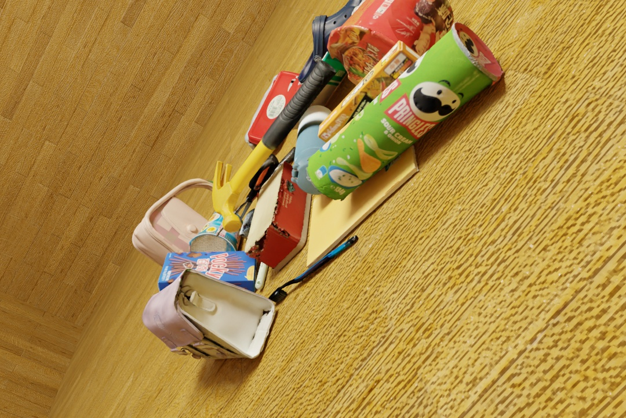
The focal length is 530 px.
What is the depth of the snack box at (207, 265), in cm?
88.9
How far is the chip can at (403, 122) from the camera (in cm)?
59.7
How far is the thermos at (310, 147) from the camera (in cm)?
81.5
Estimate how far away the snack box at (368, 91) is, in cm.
64.5
